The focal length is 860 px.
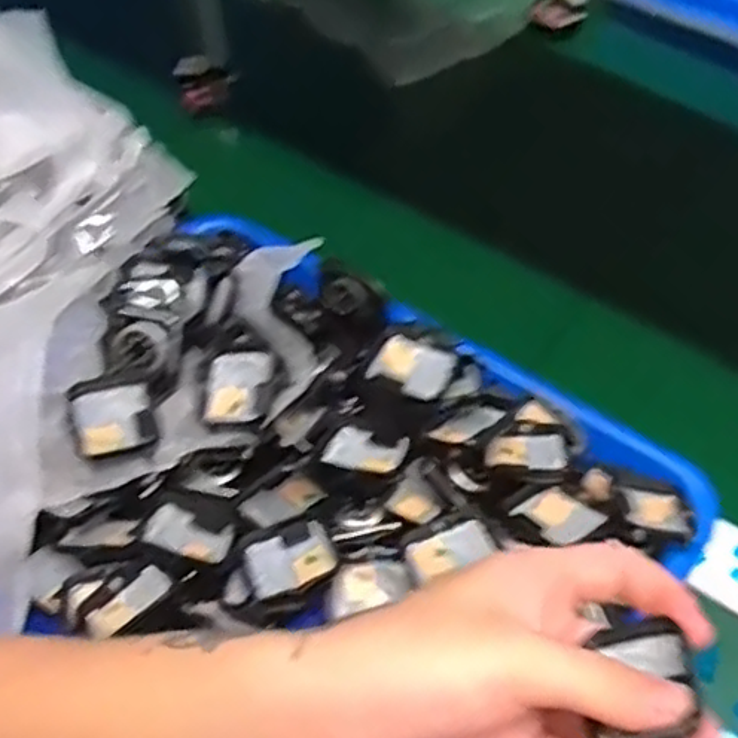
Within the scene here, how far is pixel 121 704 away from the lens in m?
0.266

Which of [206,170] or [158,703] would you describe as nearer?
[158,703]

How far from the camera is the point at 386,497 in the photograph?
1.342 feet

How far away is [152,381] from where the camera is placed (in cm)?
42.7

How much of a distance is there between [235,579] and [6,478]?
0.352ft

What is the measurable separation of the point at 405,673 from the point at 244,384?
0.212 meters

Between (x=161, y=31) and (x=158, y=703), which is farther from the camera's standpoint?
(x=161, y=31)

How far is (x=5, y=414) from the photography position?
39.0 cm

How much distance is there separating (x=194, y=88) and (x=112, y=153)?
0.549 ft

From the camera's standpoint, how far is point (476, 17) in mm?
872

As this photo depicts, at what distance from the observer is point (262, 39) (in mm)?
1103

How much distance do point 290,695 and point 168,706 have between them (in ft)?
0.134

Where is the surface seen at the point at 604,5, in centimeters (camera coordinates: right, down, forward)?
(18.3, -27.7, 66.8)

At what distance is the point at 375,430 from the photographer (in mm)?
426

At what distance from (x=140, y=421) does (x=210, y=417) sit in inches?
1.25

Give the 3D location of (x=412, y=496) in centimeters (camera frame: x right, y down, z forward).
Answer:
(2.2, 6.2, 40.8)

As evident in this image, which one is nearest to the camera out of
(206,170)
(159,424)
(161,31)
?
(159,424)

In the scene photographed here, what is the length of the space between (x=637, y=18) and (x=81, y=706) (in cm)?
62.0

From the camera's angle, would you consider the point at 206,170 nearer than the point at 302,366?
No

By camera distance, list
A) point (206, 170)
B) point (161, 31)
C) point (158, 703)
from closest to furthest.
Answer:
point (158, 703) → point (206, 170) → point (161, 31)

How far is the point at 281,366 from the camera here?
430 millimetres

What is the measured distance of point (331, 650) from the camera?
0.254 meters

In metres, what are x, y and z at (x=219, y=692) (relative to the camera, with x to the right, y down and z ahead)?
(-0.045, 0.099, 0.260)
